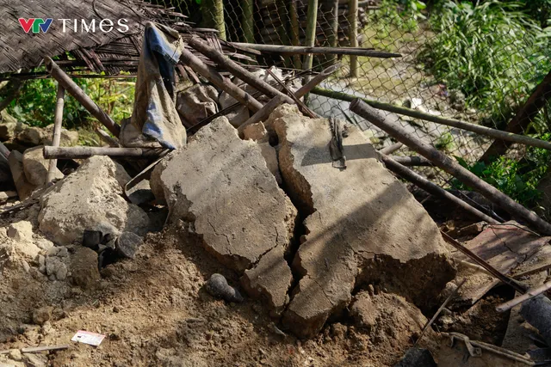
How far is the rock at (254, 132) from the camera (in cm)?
377.0
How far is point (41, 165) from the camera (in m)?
4.543
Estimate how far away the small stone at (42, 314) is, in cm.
298.2
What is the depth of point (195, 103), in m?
4.543
